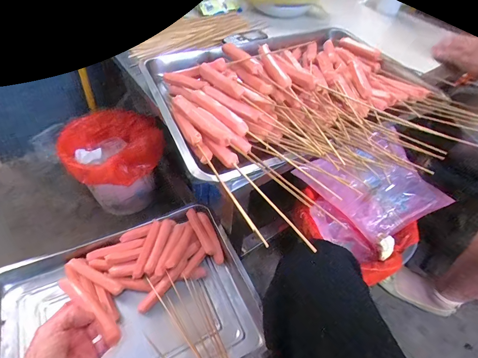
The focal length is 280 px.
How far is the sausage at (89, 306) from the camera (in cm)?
37.2
